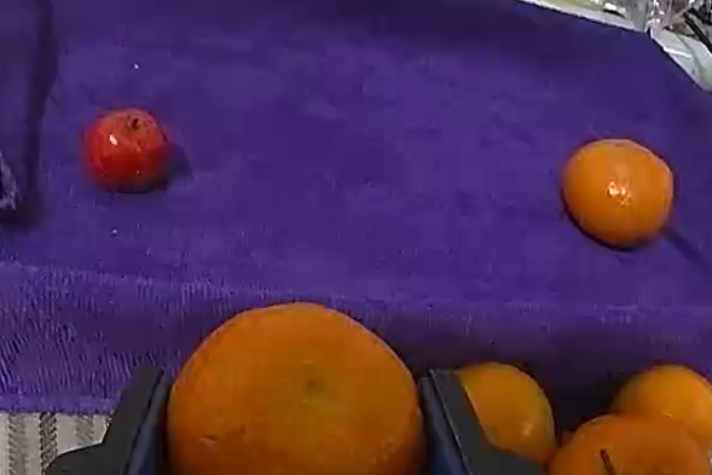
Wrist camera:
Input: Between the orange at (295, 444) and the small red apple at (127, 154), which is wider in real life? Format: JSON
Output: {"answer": "orange"}
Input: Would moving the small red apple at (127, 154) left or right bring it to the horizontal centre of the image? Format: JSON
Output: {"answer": "right"}
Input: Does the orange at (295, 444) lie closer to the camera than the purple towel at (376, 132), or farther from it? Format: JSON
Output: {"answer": "closer"}
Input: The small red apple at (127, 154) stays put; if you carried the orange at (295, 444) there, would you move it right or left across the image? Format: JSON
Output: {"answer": "left"}
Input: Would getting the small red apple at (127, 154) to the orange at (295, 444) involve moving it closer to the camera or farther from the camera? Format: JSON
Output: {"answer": "closer"}
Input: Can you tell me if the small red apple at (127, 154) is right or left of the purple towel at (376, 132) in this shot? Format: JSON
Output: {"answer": "left"}
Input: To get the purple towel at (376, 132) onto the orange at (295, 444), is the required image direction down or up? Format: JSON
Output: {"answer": "down"}
